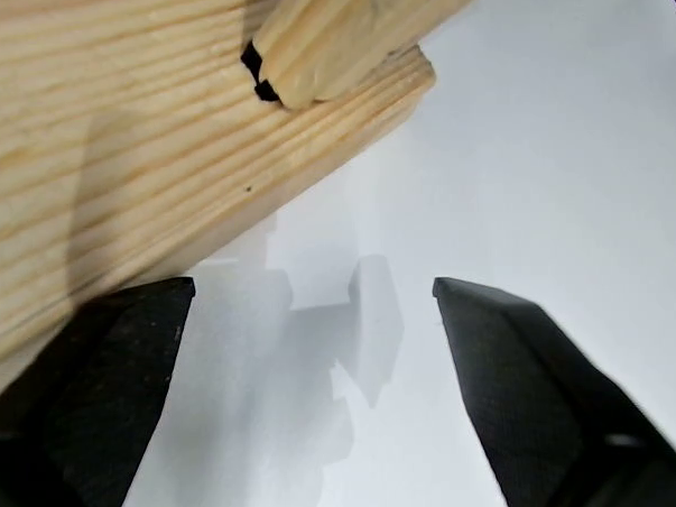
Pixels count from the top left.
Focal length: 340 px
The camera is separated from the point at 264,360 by 110mm.
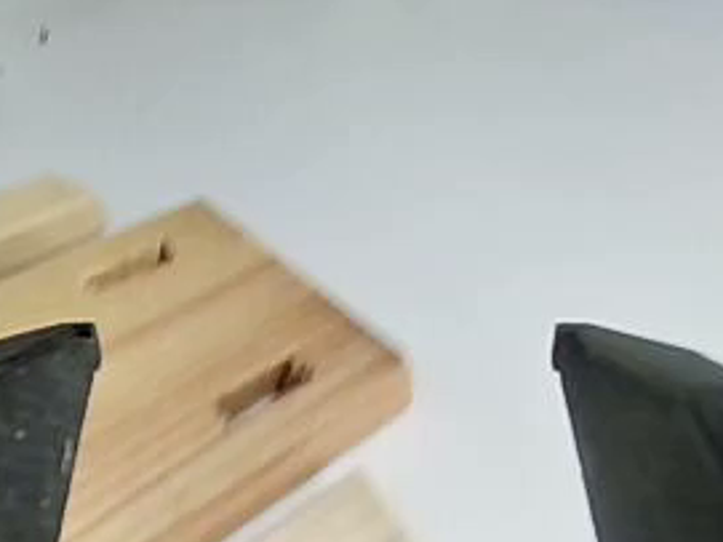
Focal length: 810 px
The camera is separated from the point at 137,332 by 278mm.
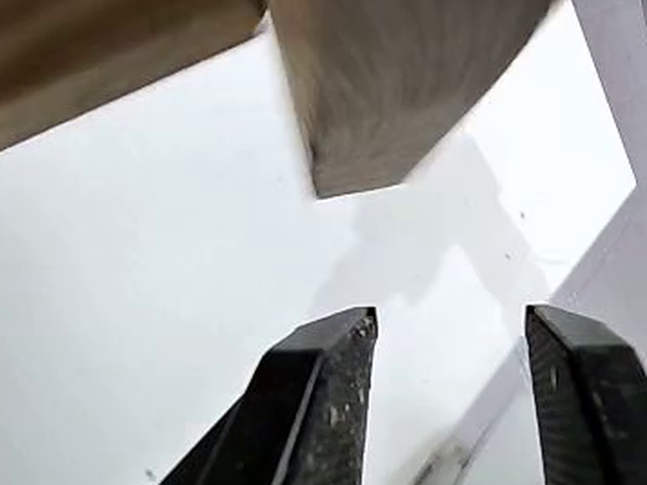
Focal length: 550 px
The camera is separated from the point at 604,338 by 70mm.
